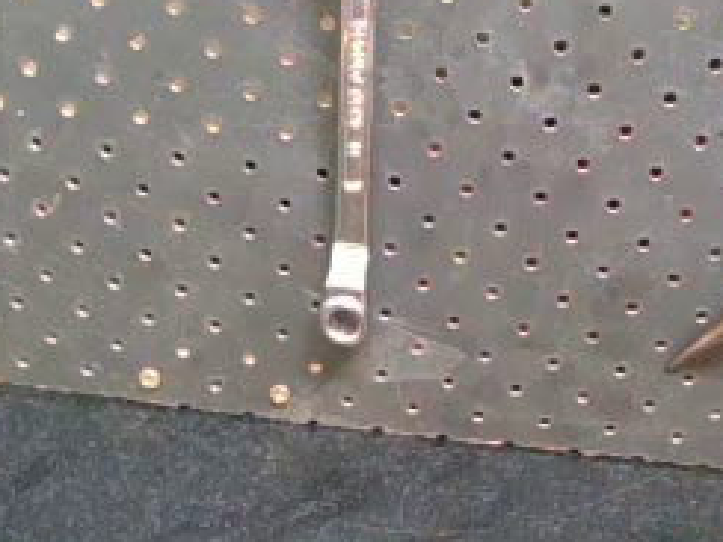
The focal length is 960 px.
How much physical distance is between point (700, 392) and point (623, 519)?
0.189 ft

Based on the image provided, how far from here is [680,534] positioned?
1.103ft

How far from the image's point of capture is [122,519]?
34.1 centimetres

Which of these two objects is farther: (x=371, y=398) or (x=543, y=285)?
(x=371, y=398)

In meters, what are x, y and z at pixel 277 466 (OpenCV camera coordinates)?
(-0.031, 0.074, 0.367)

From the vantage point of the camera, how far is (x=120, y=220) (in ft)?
1.20

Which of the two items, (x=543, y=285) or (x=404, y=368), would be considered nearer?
(x=543, y=285)

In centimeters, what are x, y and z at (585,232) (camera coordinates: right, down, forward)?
(8.1, -1.4, 33.9)

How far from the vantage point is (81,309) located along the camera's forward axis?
38.6cm

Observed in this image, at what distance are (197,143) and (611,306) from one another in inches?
6.34

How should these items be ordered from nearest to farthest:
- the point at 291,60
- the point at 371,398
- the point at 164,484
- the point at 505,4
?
the point at 505,4, the point at 291,60, the point at 164,484, the point at 371,398

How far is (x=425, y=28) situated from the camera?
321mm

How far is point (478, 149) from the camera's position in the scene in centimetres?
33.4

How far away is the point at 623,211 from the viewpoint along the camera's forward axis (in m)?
0.33

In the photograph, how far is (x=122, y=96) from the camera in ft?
1.14

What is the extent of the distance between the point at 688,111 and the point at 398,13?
103mm

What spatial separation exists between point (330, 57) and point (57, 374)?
0.17 metres

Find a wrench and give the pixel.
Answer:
(351, 42)
